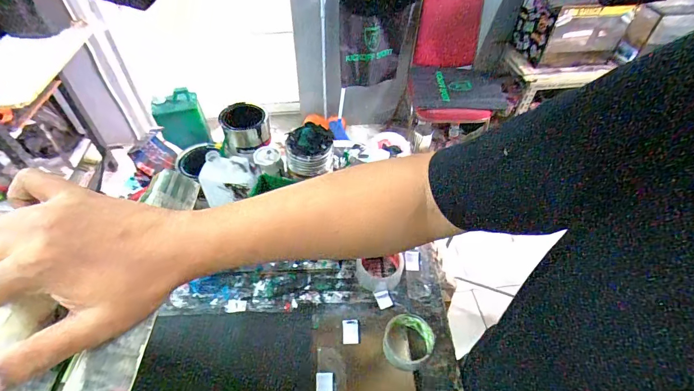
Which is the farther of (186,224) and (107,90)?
(107,90)

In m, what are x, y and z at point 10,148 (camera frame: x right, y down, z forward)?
(-1.327, -0.186, 1.399)

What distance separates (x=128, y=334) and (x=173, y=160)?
542 millimetres

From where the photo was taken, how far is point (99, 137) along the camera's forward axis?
200.3 centimetres

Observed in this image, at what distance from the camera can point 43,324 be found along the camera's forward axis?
23.2 cm

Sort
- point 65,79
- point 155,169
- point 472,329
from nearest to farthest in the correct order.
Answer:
point 155,169, point 472,329, point 65,79

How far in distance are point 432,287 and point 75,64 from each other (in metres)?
2.008

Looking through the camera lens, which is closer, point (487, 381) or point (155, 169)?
point (487, 381)

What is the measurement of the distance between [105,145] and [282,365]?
1990 millimetres

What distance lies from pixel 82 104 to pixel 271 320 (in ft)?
6.095

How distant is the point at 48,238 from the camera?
8.43 inches

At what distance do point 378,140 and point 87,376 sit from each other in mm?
824

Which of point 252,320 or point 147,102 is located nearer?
point 252,320

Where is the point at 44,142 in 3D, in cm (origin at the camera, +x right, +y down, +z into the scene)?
(-137.1, -24.0, 160.7)

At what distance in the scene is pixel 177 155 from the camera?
0.734 metres

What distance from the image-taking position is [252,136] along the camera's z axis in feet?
2.650

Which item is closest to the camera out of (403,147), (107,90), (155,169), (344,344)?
(344,344)

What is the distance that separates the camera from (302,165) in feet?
2.530

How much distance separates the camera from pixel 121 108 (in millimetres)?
2024

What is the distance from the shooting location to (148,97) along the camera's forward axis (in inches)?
80.26

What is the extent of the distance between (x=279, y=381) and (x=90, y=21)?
1.884 m

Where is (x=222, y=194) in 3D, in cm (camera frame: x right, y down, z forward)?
(-22.0, -0.1, 62.6)

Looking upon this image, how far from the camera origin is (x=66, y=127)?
6.447 ft
